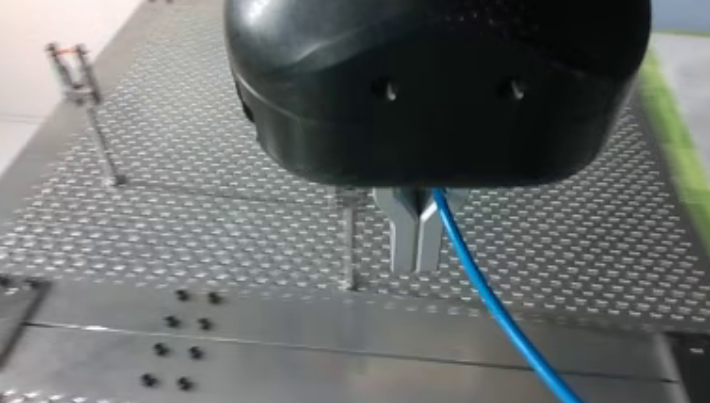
Distance between the surface at x=688, y=398 and the surface at x=129, y=306 please
I need it in cm. A rough figure will do. Answer: 50
Tell me if the surface at x=688, y=398 is nearer to the camera than 34 cm. True or false? Answer: false
Taking the surface at x=584, y=313 as the reference, how far behind it is the surface at x=140, y=177 in depth in cm? A rough figure will do. Answer: 14
Distance of the surface at x=530, y=202 from camera < 80 cm? True or false? Answer: true
what is distance of the surface at x=194, y=338 to the camera
I need it in cm. A rough figure will do. Answer: 51
What depth would a depth sensor at the camera report for the surface at x=129, y=306 in cm? A rough figure will do. Answer: 54
I want to know how far the surface at x=12, y=388 is from the camera. I need it in cm. A rough figure will do. Answer: 47
